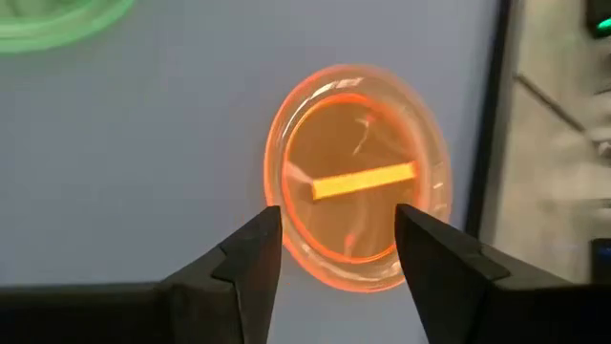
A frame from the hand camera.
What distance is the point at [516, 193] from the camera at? The point at [516, 193] sits about 1838 mm away.
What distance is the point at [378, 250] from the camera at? The point at [378, 250] sits about 228 mm away.
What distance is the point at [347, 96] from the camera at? The point at [347, 96] sits about 238 mm away.
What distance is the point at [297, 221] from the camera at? The point at [297, 221] sits about 203 mm away.
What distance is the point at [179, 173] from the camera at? The point at [179, 173] sits about 175 mm away.
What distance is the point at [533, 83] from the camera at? The point at [533, 83] sits about 2147 mm away.
